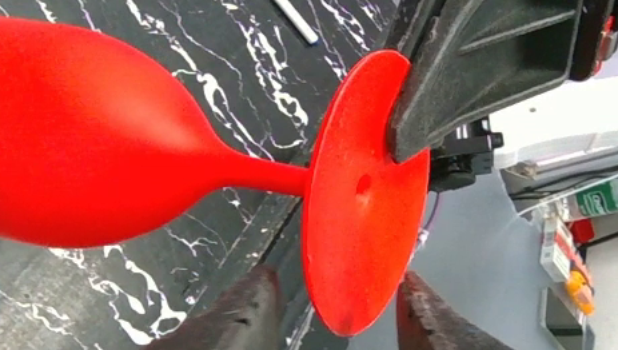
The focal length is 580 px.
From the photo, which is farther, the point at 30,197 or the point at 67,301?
the point at 67,301

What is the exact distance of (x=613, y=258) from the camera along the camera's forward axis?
2917mm

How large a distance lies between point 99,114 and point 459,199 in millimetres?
620

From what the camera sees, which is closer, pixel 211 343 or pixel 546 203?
pixel 211 343

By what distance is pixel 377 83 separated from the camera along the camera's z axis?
149mm

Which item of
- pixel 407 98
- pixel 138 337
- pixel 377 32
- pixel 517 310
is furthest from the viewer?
pixel 517 310

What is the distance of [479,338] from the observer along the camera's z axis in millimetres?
91

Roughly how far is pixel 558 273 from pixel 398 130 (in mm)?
822

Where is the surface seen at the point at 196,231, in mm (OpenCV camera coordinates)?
(-83, 43, 438)

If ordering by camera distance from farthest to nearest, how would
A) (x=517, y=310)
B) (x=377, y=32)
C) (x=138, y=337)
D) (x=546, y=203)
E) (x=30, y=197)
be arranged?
(x=546, y=203), (x=517, y=310), (x=377, y=32), (x=138, y=337), (x=30, y=197)

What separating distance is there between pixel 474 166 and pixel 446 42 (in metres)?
0.358

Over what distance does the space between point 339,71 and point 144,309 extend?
33.5 cm

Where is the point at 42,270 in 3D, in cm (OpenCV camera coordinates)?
(-16.0, 5.8, 35.2)

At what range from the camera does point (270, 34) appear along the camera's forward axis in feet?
1.815

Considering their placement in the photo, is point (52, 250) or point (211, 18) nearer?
point (52, 250)

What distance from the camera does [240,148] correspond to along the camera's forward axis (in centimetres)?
49.2

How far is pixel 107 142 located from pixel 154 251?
0.825 feet

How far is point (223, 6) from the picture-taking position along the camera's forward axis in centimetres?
51.9

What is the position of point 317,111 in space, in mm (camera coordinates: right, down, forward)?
(9, -62, 574)

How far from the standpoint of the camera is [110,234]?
18.8cm

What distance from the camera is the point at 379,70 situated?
14.8cm

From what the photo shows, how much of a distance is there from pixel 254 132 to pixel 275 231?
3.44 inches

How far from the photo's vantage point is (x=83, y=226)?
0.186 m
